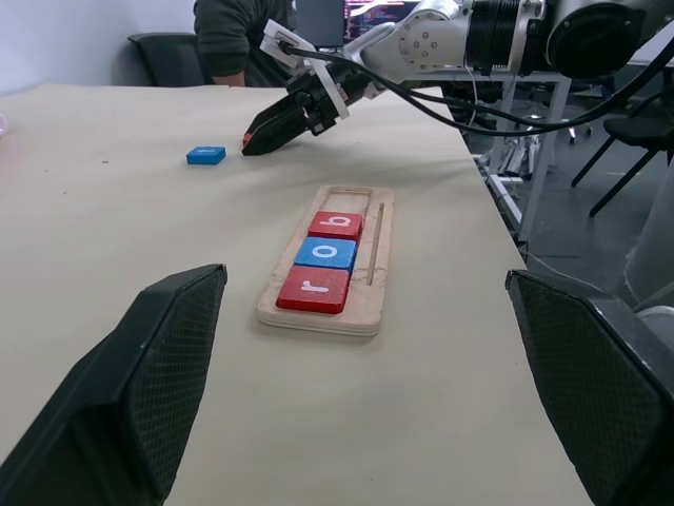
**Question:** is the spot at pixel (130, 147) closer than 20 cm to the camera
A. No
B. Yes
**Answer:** A

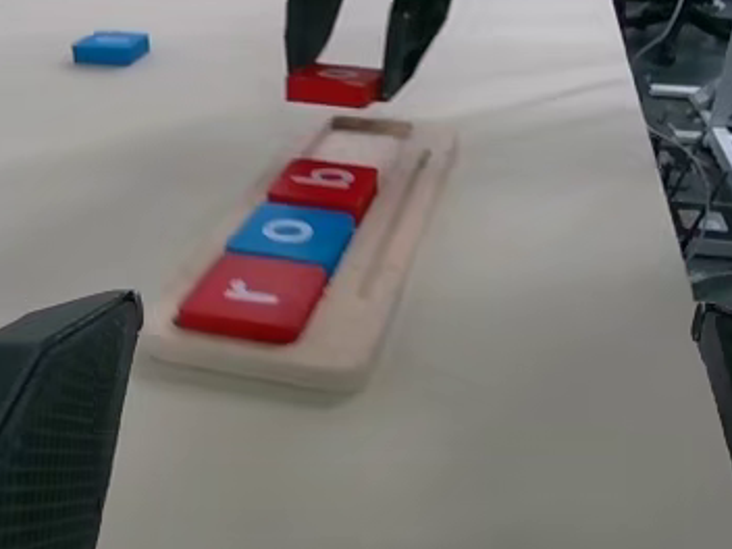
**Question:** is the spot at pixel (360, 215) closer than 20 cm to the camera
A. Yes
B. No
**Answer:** B

